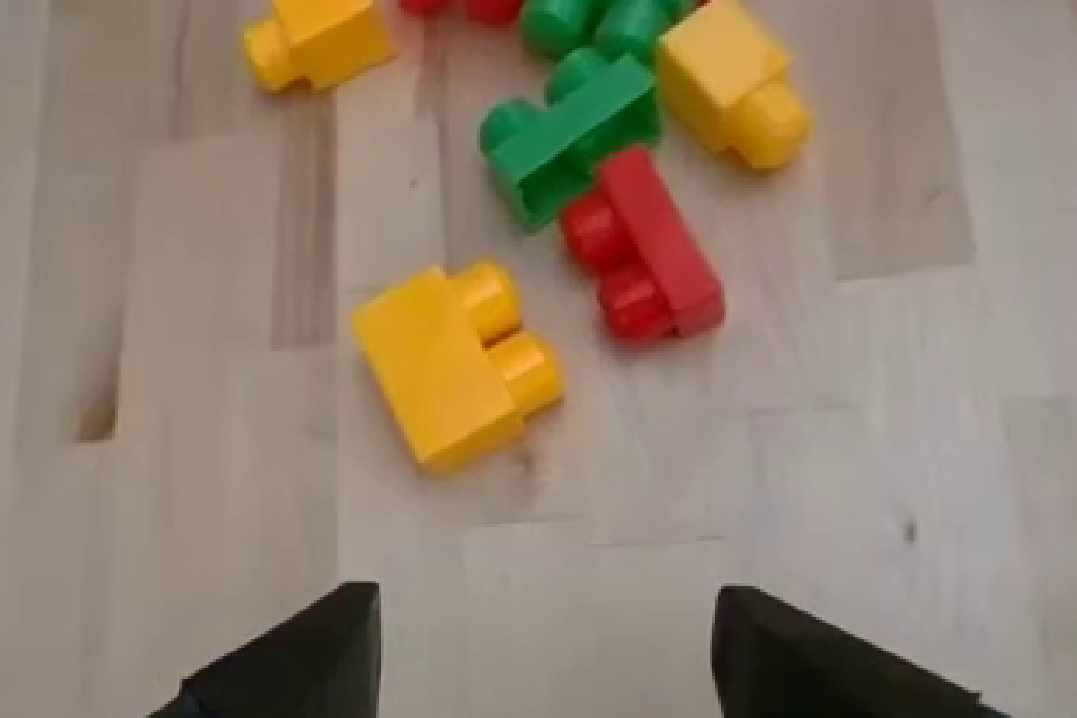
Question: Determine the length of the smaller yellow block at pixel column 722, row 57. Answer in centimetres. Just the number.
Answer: 6

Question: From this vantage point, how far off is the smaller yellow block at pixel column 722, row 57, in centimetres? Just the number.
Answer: 32

